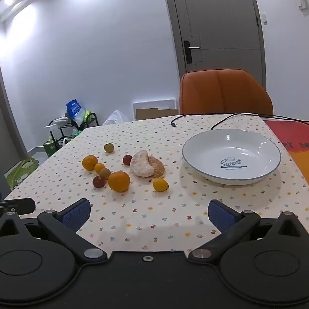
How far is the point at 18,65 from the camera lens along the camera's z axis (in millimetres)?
1903

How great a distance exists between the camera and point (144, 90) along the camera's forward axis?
1843 mm

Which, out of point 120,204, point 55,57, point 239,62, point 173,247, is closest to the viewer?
point 173,247

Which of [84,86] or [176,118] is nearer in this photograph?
[176,118]

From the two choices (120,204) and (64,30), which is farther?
(64,30)

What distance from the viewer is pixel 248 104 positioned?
774 millimetres

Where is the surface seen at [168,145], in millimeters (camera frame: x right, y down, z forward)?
(36, -25, 489)

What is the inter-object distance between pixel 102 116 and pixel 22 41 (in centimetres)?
171.5

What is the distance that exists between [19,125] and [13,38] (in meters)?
1.389

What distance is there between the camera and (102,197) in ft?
1.123

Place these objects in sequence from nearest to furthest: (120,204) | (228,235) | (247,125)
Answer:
(228,235) < (120,204) < (247,125)

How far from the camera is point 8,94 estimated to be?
201.5cm

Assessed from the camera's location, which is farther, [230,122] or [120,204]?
[230,122]

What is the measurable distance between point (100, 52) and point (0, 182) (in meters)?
1.653

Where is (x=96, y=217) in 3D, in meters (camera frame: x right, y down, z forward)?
(-0.100, 0.108, 0.297)

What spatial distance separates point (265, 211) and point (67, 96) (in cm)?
231.8

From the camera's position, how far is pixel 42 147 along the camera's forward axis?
254.4 centimetres

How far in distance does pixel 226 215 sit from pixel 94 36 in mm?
2125

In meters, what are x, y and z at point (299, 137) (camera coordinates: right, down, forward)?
(0.435, -0.051, 0.425)

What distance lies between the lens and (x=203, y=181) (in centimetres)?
34.2

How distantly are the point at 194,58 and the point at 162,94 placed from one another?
503 mm

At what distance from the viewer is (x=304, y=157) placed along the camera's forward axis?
342 mm

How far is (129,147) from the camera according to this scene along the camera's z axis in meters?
0.518
